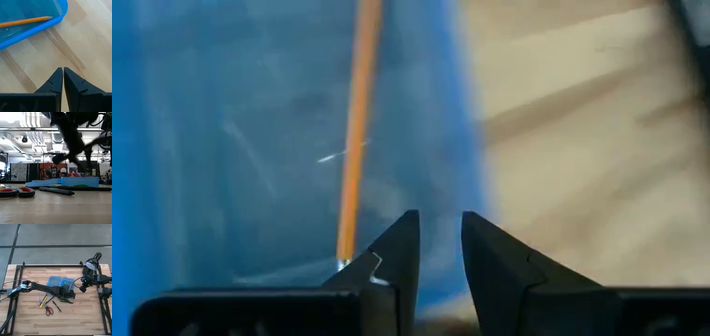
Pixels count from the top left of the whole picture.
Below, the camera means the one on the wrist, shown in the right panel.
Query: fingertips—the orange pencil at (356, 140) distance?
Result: The fingertips are 8.7 cm from the orange pencil at (356, 140).
